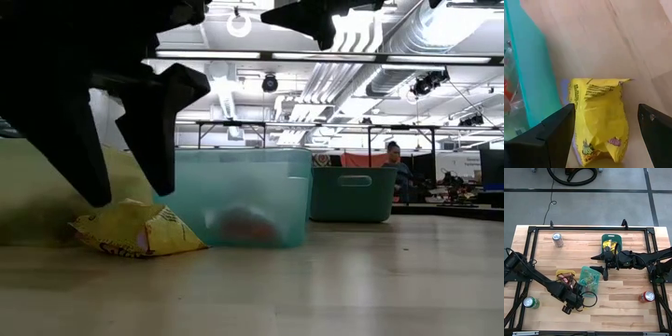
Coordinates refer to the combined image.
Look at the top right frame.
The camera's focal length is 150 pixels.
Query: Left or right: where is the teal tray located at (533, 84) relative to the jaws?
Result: left
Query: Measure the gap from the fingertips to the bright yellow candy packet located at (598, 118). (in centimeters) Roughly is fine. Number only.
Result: 1
